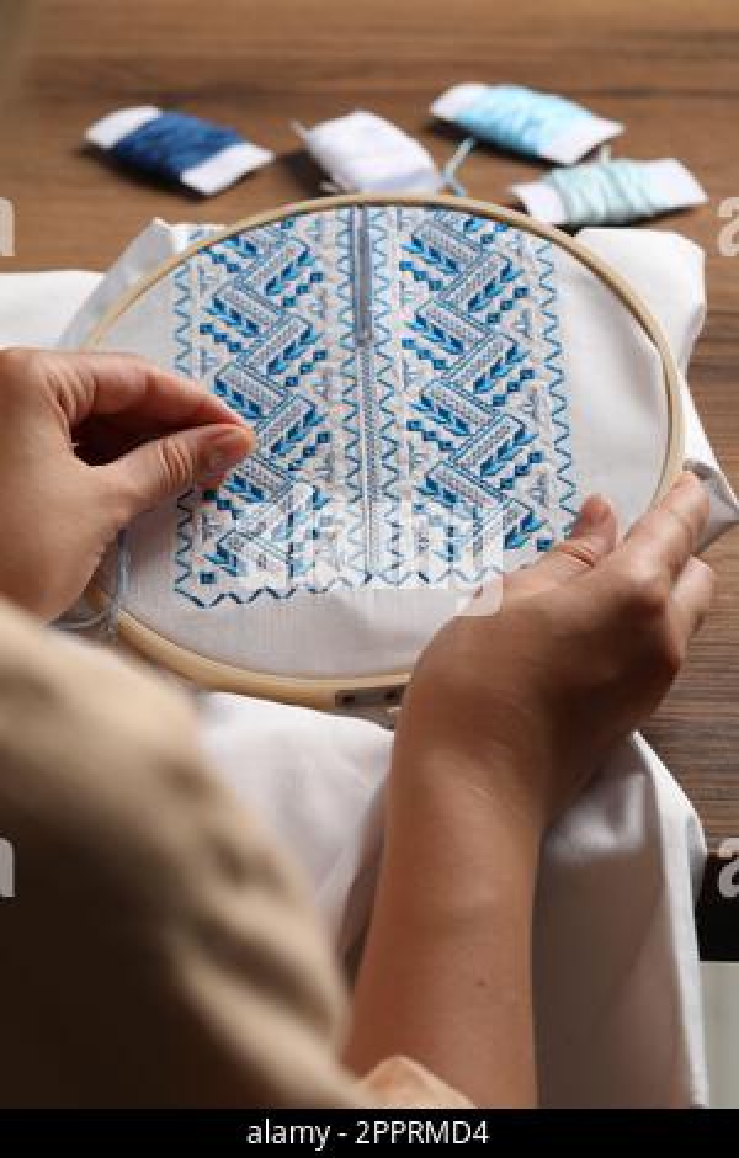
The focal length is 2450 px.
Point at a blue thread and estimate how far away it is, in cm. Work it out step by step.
Pixel: (520, 117)
Opposite edges: (454, 117), (589, 117)
Apparent size = 589 - 454 = 135 px
True size ≈ 5.5 cm
Distance from the camera = focal length · true size / apparent size = 2450 · 5.5 / 135 = 99.8 cm
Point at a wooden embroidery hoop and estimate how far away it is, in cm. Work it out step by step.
Pixel: (385, 681)
Opposite edges: (183, 676), (553, 227)
Apparent size = √((553 - 183)² + (676 - 227)²) = 582 px
True size ≈ 18.6 cm
Distance from the camera = focal length · true size / apparent size = 2450 · 18.6 / 582 = 78.3 cm
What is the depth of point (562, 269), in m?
0.86
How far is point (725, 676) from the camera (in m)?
0.82
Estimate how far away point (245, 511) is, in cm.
81.6
